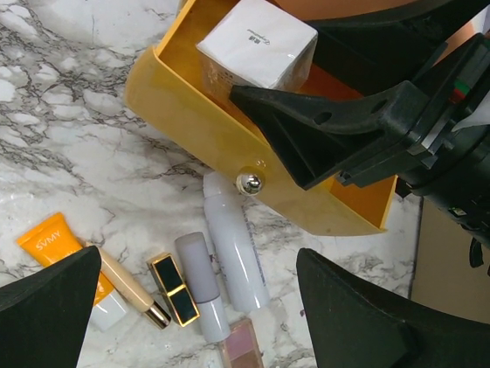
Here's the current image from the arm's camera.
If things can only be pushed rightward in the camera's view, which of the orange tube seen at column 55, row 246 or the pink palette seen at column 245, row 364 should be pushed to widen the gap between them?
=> the pink palette
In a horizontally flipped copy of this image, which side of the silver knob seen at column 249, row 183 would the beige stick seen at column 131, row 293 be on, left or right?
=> right
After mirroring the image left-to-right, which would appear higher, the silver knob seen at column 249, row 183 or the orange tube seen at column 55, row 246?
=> the silver knob
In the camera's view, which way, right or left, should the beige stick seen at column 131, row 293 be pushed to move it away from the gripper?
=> left
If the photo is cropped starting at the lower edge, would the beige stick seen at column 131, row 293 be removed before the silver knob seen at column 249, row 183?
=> yes
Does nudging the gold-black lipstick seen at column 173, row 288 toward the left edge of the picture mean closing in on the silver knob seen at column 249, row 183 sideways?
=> no
